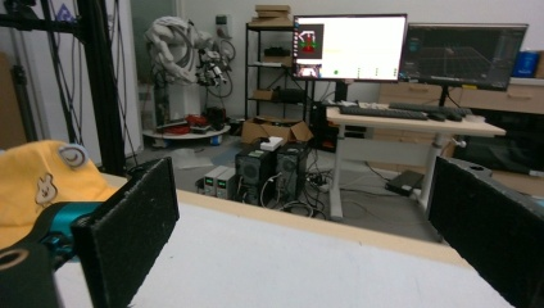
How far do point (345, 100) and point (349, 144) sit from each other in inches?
11.24

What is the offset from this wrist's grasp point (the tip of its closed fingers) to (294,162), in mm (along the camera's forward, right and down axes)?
(1680, 136, 50)

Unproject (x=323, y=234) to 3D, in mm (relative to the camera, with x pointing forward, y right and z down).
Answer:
(458, 85, 133)

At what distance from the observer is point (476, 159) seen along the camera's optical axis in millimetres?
2309

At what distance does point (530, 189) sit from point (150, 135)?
3396mm

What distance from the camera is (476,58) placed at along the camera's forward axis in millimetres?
1488

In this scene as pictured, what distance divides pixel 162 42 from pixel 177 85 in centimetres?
53.4

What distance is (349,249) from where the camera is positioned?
0.402 m

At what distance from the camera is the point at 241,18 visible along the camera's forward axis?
332.4cm

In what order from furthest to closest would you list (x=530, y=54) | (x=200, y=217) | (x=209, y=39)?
(x=209, y=39) → (x=530, y=54) → (x=200, y=217)

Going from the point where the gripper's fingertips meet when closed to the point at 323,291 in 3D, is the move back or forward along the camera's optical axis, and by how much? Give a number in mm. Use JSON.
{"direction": "forward", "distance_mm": 214}

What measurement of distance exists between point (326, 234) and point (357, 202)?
5.444ft

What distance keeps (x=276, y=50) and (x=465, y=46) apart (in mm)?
2046

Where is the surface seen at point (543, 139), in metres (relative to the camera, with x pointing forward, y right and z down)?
(2.077, 2.032, -0.107)

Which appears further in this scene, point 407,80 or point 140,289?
point 407,80

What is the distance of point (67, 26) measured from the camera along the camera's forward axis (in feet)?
3.693

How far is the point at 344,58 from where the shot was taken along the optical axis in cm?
163.0

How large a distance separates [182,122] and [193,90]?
0.424 meters

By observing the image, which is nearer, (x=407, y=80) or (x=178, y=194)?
(x=178, y=194)

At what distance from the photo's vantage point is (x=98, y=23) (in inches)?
47.49

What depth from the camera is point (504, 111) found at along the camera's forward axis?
2143 millimetres

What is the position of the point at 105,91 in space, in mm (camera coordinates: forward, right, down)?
(1294, -775, -288)

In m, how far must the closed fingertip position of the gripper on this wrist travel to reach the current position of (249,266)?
0.289

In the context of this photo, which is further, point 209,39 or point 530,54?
point 209,39

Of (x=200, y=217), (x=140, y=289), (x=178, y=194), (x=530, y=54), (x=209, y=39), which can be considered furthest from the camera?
(x=209, y=39)

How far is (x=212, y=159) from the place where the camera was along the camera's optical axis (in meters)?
2.648

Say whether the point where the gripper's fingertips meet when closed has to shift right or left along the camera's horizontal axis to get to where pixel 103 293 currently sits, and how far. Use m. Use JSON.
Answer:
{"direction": "left", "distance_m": 0.043}
